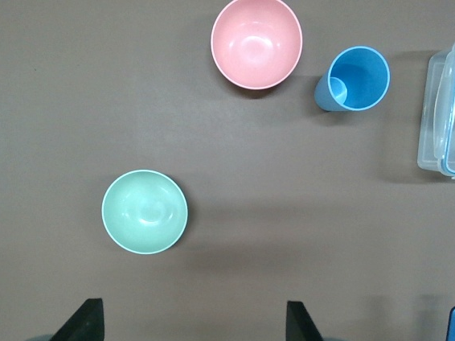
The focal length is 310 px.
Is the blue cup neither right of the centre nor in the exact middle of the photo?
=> No
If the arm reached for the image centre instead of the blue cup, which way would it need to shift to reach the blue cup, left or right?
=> Right
